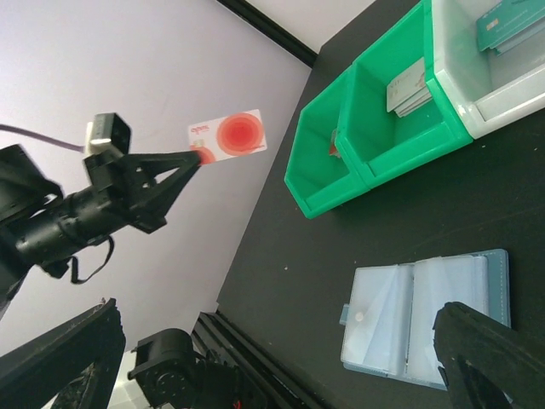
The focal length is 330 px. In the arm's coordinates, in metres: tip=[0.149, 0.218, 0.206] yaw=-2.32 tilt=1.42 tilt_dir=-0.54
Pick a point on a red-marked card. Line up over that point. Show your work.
Red-marked card: at (235, 135)
Spot straight below the gripper: right of the image
Error right in the image ≈ -0.103 m
Error up in the image ≈ 0.278 m
Image right, in the arm's axes = (cos(yaw), sin(yaw)) = (cos(-2.32), sin(-2.32)) = (-0.681, -0.732)
Image up, in the arm's axes = (-sin(yaw), cos(yaw)) = (0.732, -0.681)
Move = error right × image right + error up × image up = -0.103 × (-0.681, -0.732) + 0.278 × (0.732, -0.681) = (0.274, -0.114) m
Goal = tip + move = (0.149, 0.218) + (0.274, -0.114) = (0.423, 0.104) m
Distance to move = √(0.274² + (-0.114)²) = 0.297 m
Lined up before moving (within 0.02 m)? 0.297 ≥ 0.02, so no
